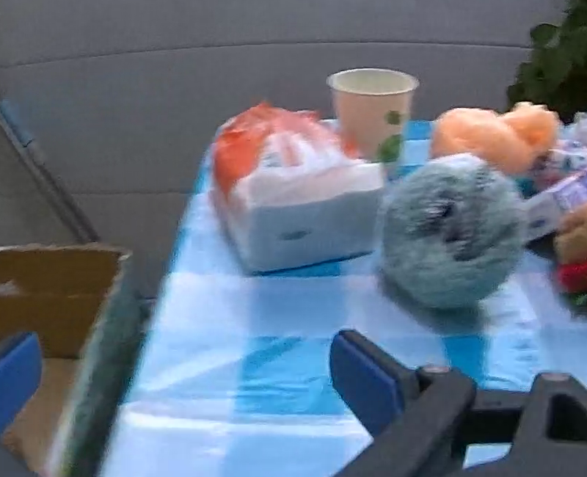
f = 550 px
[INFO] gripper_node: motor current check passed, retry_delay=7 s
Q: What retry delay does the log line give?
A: 7 seconds
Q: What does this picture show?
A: It shows a robot gripper's view of a cloth-covered table with several soft and household items on it, next to an open box.
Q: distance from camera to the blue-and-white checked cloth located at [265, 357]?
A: 11.2 in, roughly.
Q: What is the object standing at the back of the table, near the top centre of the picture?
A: It is a pale cup with green markings on its side.
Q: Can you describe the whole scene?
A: A table with a blue and white checked cloth holds a cup, a white package with an orange-red top, a fluffy grey-green ball and other colourful items. An open cardboard box sits to the left, and a plain grey surface fills the background. Dark gripper parts with blue pads show at the bottom of the view.
